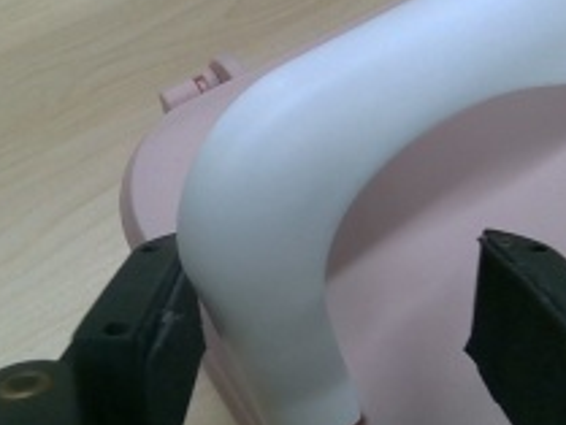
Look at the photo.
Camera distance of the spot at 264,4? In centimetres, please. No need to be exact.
Looks like 32 centimetres.
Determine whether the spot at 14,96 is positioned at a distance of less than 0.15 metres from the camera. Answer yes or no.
no
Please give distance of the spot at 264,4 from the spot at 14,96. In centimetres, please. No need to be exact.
I'd say 14 centimetres.
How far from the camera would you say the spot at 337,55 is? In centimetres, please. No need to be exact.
Somewhere near 8 centimetres.
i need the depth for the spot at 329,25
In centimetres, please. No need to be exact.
Maybe 32 centimetres.
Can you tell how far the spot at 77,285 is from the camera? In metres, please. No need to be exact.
Roughly 0.26 metres from the viewpoint.
